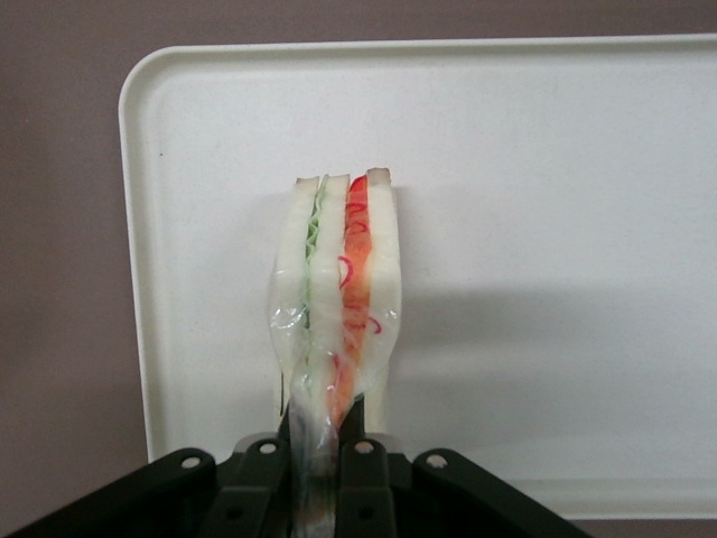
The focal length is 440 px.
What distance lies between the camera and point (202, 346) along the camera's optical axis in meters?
0.25

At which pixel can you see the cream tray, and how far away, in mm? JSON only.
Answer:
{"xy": [561, 224], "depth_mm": 241}

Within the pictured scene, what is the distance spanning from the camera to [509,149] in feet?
0.78

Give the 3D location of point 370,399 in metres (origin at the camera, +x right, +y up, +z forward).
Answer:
(0.003, -0.045, 0.155)

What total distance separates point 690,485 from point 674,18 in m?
0.26

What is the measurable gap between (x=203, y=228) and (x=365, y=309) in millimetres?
131

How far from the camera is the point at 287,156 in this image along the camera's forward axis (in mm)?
239

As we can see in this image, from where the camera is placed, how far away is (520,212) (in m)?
0.24

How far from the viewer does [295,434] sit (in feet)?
0.42

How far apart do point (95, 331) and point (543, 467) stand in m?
0.28

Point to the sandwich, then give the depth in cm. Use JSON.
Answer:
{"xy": [335, 295], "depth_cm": 16.0}

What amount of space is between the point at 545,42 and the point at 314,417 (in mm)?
219

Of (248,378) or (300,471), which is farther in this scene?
(248,378)

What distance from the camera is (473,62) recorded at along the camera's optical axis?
0.23 metres

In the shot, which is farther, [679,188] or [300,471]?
[679,188]

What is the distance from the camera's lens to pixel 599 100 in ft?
0.76

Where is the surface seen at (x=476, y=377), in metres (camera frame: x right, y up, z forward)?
(0.067, -0.060, 0.253)

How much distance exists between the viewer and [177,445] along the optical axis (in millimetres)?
262
